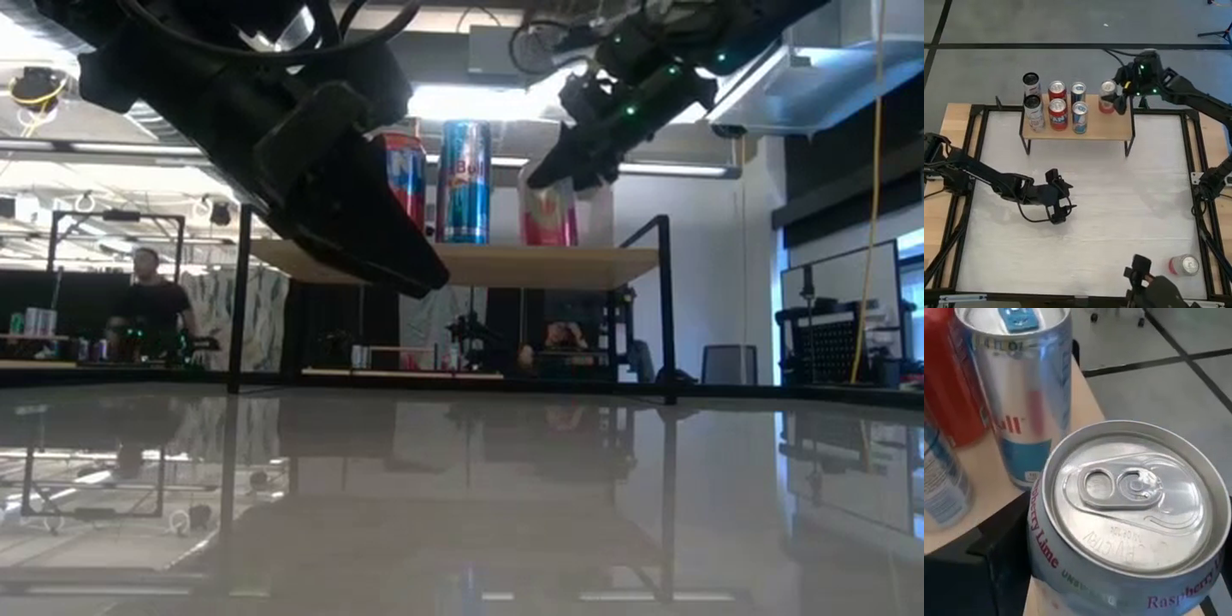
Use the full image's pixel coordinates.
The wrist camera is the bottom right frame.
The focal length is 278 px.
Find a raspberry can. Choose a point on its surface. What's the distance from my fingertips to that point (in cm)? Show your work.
Where the fingertips would meet: at (1121, 508), depth ~ 10.9 cm
Raspberry can: at (1128, 513), depth ~ 8.0 cm
Forward = object depth - fingertip depth = 8.0 - 10.9 = -2.9 cm
Right of the fingertips ~ -0.1 cm
Down from the fingertips ~ -0.3 cm
Distance = sqrt(forward**2 + right**2 + down**2) = sqrt((-2.9)**2 + (-0.1)**2 + (-0.3)**2) = 2.9 cm
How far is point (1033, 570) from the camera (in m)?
0.085
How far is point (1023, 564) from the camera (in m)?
0.086
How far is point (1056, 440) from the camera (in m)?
0.180
